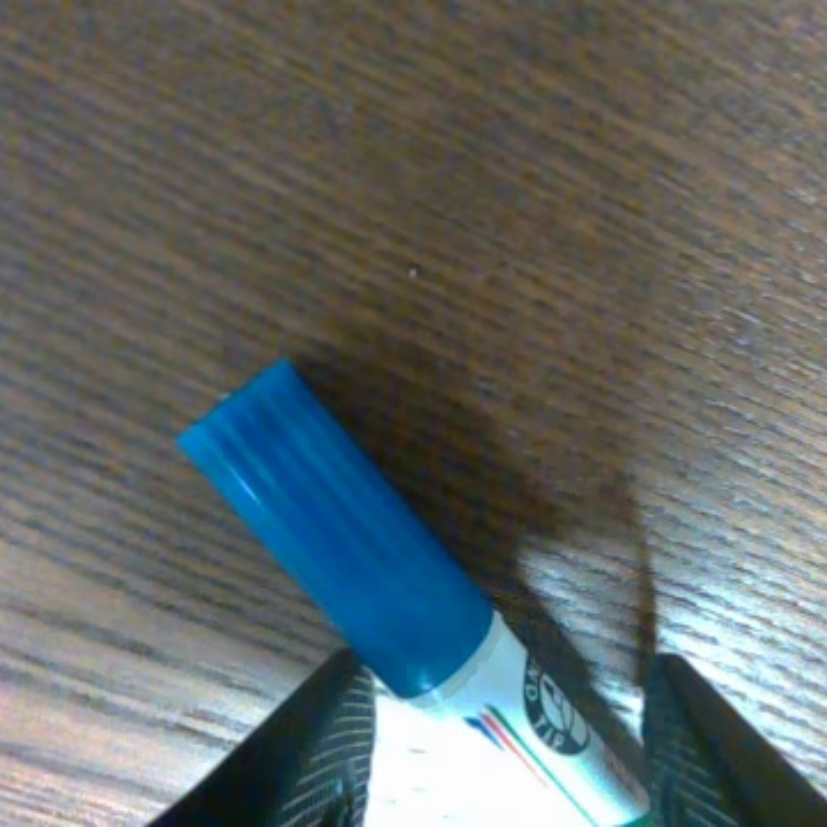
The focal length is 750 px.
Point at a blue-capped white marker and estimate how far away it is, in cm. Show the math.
Location: (269, 446)
Opposite edges: (369, 665), (470, 581)
Span in the image = √((470 − 369)² + (665 − 581)²) = 131 px
Physical span ≈ 1.4 cm
Depth = focal length × physical span ÷ span in the image = 750 × 1.4 ÷ 131 = 8.0 cm
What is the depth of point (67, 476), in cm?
8.8
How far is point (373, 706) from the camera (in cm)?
9.6
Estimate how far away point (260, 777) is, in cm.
6.2
